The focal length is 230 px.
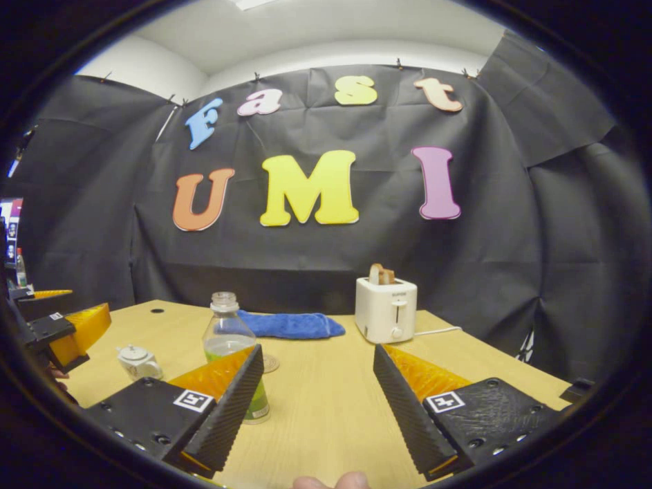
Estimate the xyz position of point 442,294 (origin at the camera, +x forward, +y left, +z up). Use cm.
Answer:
(67.0, -40.2, -19.1)

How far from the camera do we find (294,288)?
29.66 inches

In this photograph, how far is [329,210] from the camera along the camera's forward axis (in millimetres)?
765

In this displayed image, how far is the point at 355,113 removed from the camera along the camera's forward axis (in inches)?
32.20

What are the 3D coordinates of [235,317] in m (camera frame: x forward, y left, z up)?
(0.210, 0.096, -0.087)

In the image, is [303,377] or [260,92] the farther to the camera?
[260,92]

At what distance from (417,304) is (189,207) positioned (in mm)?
1034

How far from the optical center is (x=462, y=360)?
0.34m

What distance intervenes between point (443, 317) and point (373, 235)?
0.41 m

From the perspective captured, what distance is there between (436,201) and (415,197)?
0.07 metres

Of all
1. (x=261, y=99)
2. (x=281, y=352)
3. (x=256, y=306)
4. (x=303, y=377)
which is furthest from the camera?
(x=261, y=99)

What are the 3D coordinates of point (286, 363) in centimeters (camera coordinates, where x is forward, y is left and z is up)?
(39.5, 8.1, -27.9)

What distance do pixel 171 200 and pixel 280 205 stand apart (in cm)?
59.0

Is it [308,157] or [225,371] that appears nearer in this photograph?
[225,371]

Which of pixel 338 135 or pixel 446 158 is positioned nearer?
pixel 446 158

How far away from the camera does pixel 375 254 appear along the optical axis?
2.354 ft

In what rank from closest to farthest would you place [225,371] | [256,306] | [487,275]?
[225,371] < [487,275] < [256,306]

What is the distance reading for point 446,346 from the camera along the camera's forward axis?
0.42 metres

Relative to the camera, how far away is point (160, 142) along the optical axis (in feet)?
3.19

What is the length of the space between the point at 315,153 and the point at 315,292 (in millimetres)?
603

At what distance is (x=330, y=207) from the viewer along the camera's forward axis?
2.509ft

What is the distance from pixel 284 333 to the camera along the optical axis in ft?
1.77

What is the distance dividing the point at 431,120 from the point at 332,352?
1.01 metres
